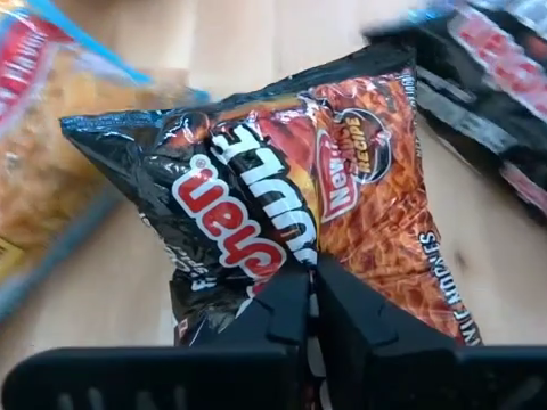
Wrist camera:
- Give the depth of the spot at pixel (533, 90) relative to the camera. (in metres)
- 0.135 m
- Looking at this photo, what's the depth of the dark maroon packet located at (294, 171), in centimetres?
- 10.1 cm
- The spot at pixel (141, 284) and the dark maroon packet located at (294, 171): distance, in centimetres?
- 7.2 cm
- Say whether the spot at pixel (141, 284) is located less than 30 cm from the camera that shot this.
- yep
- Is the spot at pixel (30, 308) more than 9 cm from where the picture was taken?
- yep
